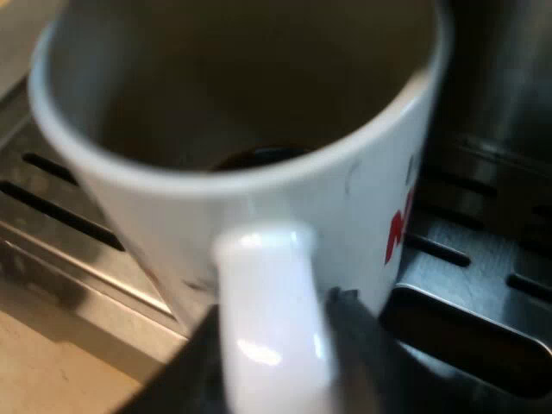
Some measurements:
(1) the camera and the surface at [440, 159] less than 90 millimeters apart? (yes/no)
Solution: No.
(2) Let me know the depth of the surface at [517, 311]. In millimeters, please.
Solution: Approximately 170 millimeters.
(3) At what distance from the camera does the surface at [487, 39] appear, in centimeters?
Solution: I'd estimate 17.2 centimeters.
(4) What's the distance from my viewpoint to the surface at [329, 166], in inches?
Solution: Close to 3.7 inches.
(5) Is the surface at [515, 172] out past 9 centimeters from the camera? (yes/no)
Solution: Yes.
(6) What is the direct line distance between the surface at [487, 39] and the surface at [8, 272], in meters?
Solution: Roughly 0.187 meters.
